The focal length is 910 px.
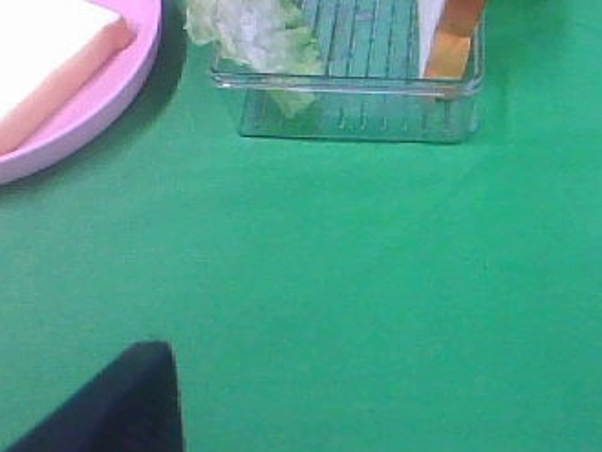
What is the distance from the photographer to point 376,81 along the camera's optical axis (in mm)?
422

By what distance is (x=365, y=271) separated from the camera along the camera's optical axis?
1.361 feet

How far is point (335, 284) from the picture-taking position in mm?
413

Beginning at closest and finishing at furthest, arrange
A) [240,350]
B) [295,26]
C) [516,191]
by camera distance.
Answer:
[240,350] → [516,191] → [295,26]

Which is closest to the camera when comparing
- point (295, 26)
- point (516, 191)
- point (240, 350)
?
point (240, 350)

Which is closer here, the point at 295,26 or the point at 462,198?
the point at 462,198

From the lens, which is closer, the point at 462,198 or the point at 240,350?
the point at 240,350

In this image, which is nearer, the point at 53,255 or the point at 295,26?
the point at 53,255

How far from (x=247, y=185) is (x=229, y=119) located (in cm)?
4.6

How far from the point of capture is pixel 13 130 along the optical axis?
46.9 centimetres

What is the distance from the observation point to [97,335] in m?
0.411

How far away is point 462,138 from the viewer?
45.1 centimetres

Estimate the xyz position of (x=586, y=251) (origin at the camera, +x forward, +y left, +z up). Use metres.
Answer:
(0.409, -0.130, -0.012)

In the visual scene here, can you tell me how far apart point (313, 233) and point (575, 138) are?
142mm

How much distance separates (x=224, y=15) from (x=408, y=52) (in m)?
0.108

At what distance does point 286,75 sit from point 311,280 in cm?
10.0

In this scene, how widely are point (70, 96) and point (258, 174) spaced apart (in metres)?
0.115

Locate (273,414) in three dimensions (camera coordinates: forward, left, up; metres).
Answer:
(0.381, 0.010, -0.076)

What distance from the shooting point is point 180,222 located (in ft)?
1.449

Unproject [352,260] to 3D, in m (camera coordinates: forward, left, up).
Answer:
(0.420, -0.023, -0.016)

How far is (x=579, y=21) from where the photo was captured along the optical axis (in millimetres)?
499

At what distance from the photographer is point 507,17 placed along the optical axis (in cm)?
50.5
